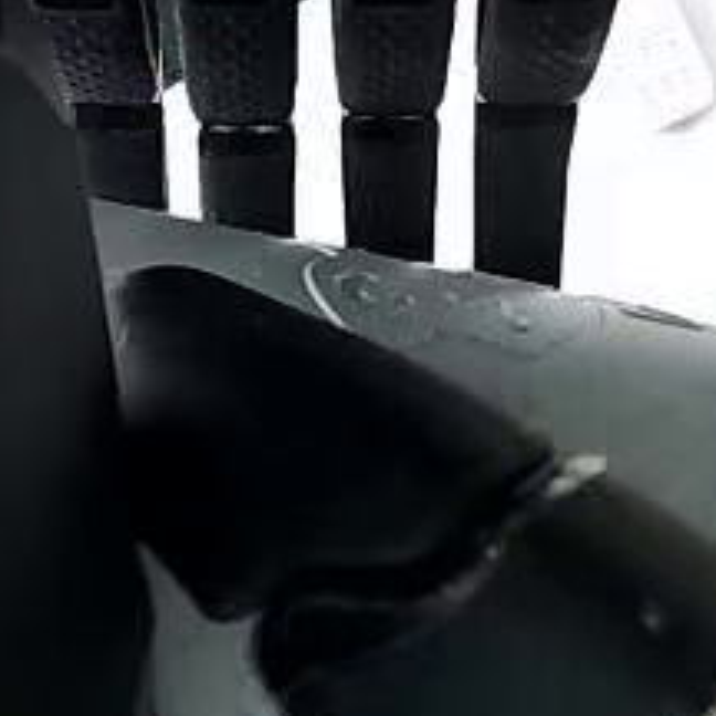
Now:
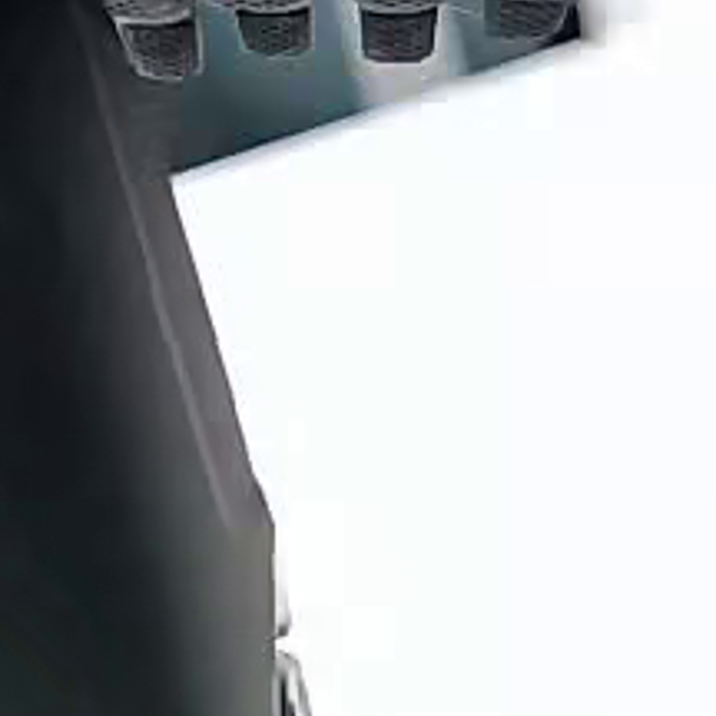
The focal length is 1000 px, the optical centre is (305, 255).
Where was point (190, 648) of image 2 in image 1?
on the gripper
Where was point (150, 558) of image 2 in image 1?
on the gripper
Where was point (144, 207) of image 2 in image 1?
on the gripper
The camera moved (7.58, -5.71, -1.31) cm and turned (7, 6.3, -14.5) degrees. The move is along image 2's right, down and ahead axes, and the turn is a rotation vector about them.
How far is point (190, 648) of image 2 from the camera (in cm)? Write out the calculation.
Same point in image 1: it moves with the camera, so can't triangulate
Depth by eye ≈ 6.5 cm
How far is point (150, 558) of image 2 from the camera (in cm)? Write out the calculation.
Same point in image 1: it moves with the camera, so can't triangulate
Depth by eye ≈ 6.1 cm
